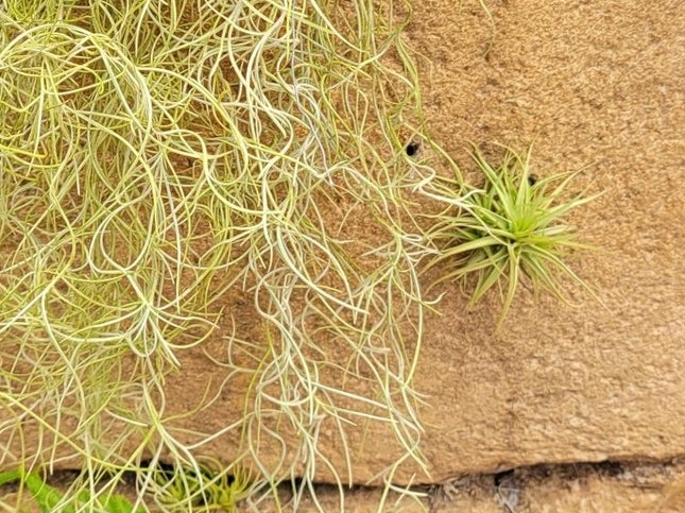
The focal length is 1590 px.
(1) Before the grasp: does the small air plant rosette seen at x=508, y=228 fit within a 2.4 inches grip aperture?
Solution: No.
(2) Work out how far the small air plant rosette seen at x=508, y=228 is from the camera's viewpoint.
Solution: 29.1 inches.
